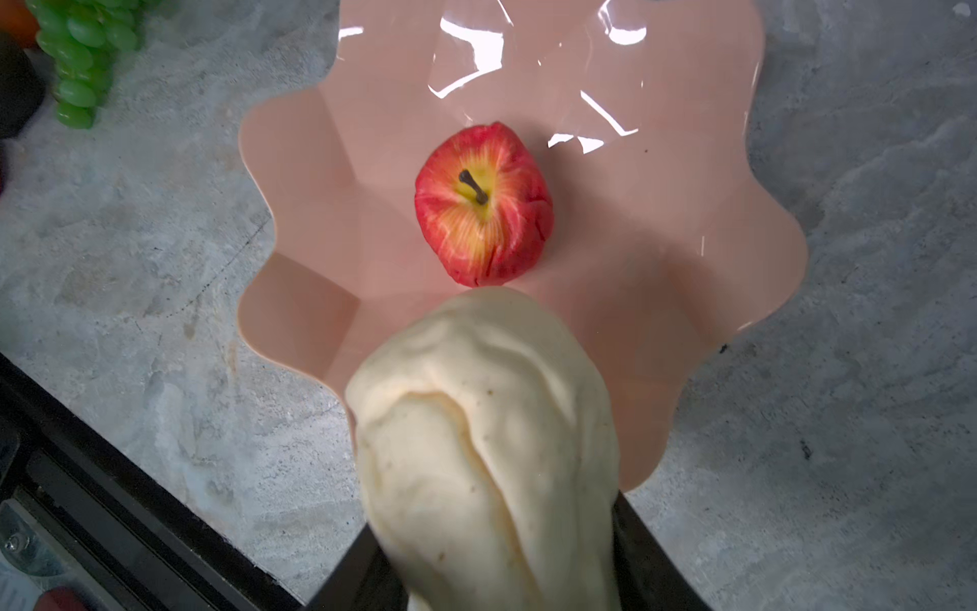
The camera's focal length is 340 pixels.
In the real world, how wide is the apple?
About 59 millimeters.
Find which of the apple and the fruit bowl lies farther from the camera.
The fruit bowl.
